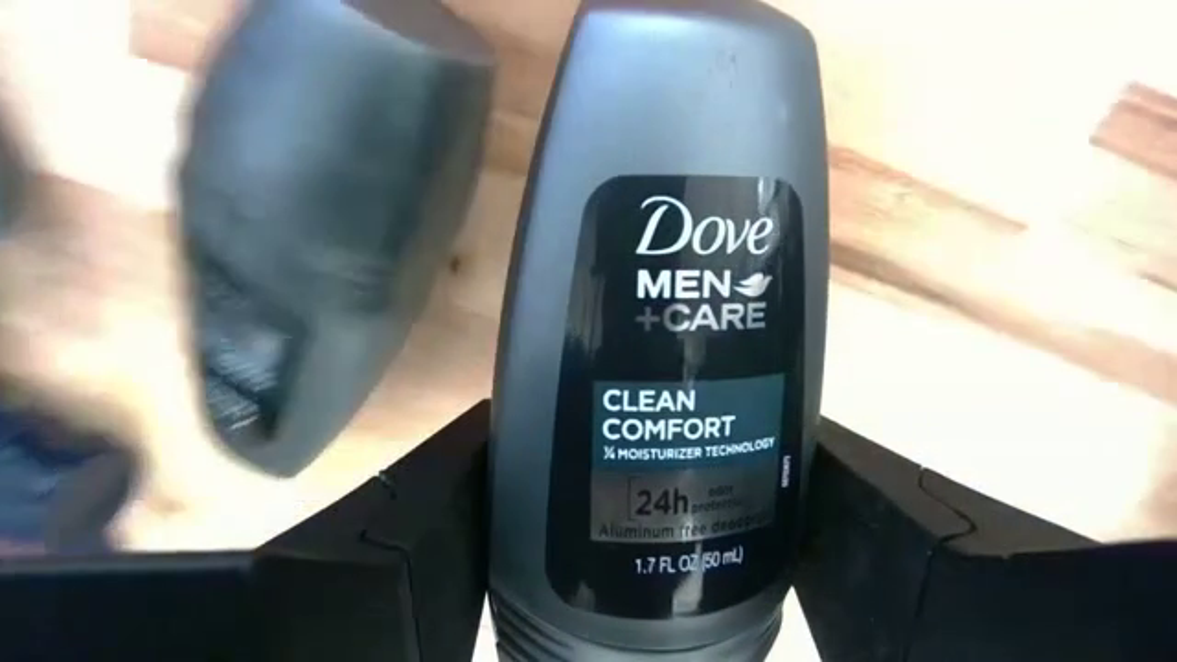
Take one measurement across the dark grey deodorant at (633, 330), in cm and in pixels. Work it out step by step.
Actual size ≈ 4.2 cm
Edge pixels: (500, 323), (825, 342)
Apparent size = √((825 − 500)² + (342 − 323)²) = 326 px
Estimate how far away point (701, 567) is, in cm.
7.3
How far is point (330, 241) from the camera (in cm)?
9.7
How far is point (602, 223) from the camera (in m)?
0.07
